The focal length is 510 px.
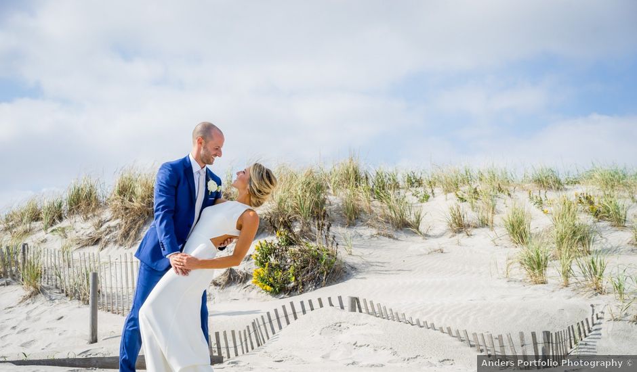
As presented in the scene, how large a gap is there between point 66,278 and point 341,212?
20.3 feet

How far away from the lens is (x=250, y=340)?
6348 millimetres

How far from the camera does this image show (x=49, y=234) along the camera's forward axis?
14.3m

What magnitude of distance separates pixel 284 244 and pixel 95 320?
3.49 meters

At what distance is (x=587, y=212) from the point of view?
469 inches

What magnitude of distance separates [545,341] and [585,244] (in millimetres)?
5451

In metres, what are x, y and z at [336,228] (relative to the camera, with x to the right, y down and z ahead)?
(0.41, 0.97, 11.64)

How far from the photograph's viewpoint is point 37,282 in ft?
33.6

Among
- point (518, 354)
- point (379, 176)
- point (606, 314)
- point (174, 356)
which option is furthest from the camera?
point (379, 176)

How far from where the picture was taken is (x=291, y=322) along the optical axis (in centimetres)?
679

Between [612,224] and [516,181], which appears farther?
[516,181]

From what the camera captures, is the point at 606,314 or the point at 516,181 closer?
the point at 606,314

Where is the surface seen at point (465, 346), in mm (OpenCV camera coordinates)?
(1644, 1803, 5723)

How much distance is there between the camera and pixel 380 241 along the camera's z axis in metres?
11.3

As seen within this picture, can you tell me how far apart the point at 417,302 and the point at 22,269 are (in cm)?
834

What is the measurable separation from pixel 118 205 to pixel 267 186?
10746 mm

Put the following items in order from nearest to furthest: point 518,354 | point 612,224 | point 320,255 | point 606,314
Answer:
point 518,354 < point 606,314 < point 320,255 < point 612,224

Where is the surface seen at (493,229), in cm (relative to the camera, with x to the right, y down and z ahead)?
(398, 99, 1159)

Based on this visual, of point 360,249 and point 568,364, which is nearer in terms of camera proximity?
point 568,364

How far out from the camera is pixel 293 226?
10.8 meters

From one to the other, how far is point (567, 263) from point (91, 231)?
36.9 ft

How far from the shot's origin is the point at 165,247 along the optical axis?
3256 mm

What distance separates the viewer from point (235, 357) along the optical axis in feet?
19.9
